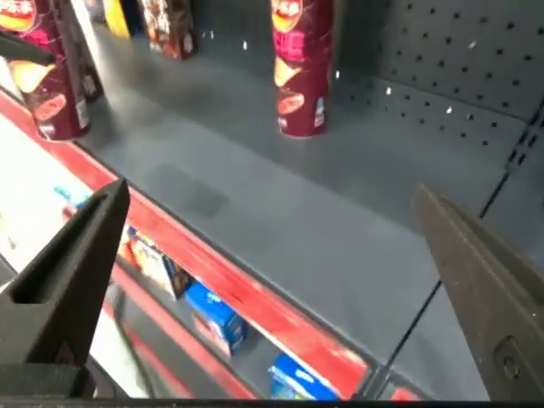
**Question:** Find the distance between the spot at (486, 40) and the camera.
A. 39 cm
B. 18 cm
**Answer:** A

**Question:** Depth comparison between the spot at (53, 159) and the spot at (364, 382): which is farther?
A. the spot at (53, 159)
B. the spot at (364, 382)
**Answer:** A

**Question:** Along the viewing direction, how far away is the spot at (503, 351)?
A. 8 cm
B. 12 cm
**Answer:** A

**Question:** checking depth order, the spot at (438, 136) or the spot at (269, 269) nearer the camera?
A. the spot at (269, 269)
B. the spot at (438, 136)
**Answer:** A

**Question:** Give the depth of the spot at (30, 285) relative to the camera.
A. 5 cm
B. 17 cm
C. 12 cm
D. 8 cm
**Answer:** D

